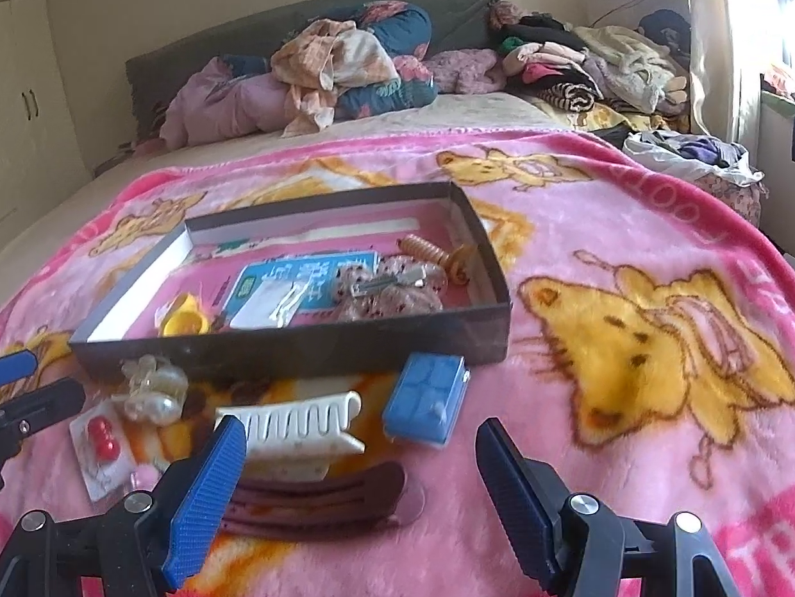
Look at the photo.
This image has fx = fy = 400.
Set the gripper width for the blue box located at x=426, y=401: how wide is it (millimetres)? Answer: approximately 33 mm
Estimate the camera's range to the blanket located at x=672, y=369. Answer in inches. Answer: approximately 6.8 in
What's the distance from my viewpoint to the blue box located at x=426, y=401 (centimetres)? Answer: approximately 17.8 cm
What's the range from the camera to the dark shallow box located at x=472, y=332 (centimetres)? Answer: approximately 20.3 cm
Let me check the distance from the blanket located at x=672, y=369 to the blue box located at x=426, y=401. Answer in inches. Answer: approximately 5.8 in
